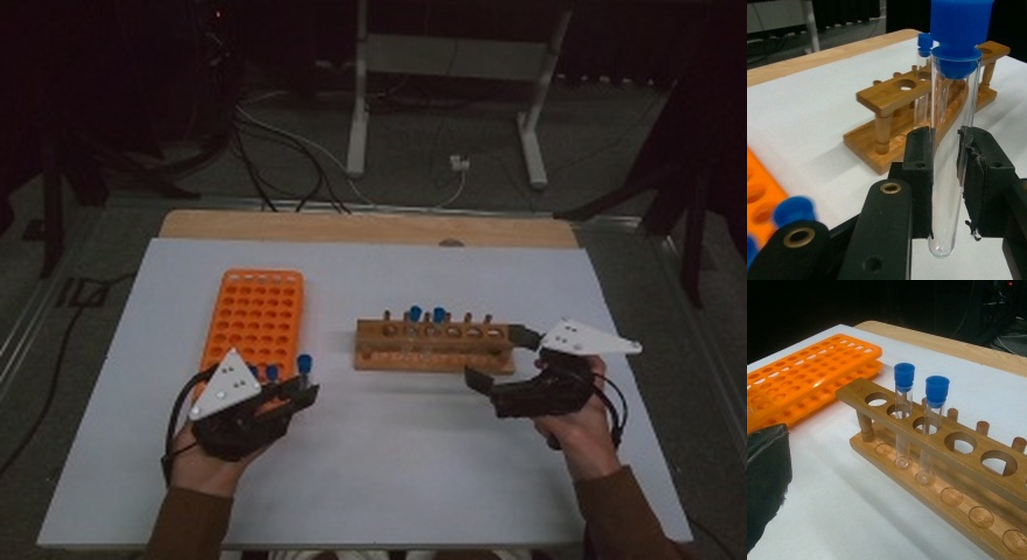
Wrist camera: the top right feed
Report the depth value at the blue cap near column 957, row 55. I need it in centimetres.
around 5.9 cm
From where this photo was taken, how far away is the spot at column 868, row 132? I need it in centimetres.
around 30.4 cm
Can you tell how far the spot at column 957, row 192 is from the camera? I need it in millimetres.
around 87 mm
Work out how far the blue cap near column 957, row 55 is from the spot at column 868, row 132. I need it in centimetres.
around 24.8 cm
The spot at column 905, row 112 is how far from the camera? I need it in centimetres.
around 33.6 cm
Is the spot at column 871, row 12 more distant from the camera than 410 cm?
no
